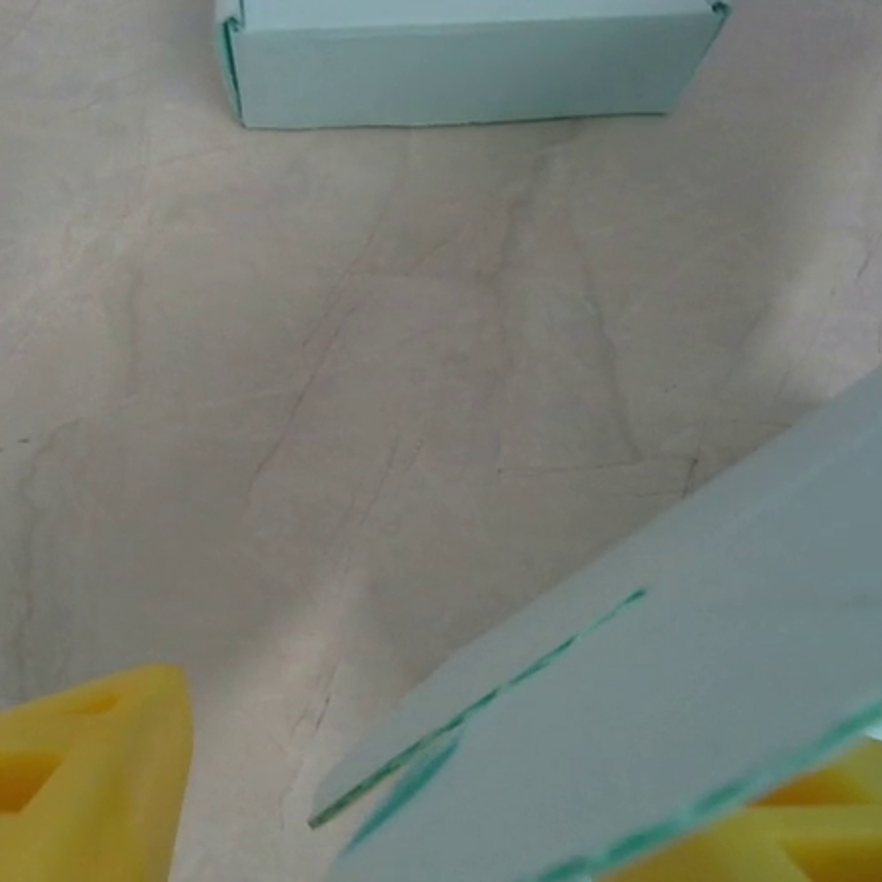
Follow the gripper's pointing line: does it get within 1 inch of the box at pixel (336, 34)?

No

Robot self-check: advance 10 inches in gripper direction; still short of the box at pixel (336, 34)?

No

